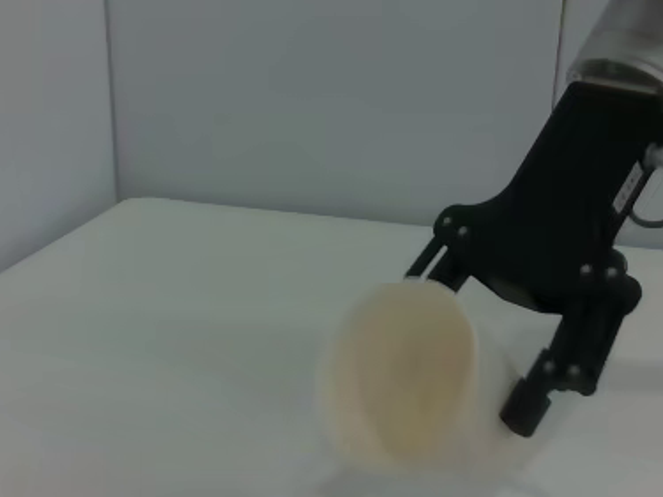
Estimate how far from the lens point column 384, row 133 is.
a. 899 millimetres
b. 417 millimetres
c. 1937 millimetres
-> a. 899 millimetres
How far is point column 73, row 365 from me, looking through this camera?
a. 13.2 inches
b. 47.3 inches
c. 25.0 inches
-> c. 25.0 inches
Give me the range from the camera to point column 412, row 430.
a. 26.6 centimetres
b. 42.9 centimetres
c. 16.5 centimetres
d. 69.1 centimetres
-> b. 42.9 centimetres
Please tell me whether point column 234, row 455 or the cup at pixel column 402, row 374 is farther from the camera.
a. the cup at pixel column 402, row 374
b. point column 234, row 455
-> b. point column 234, row 455
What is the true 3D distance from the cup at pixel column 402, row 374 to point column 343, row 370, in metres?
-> 0.023 metres
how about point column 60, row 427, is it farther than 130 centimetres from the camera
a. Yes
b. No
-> b. No
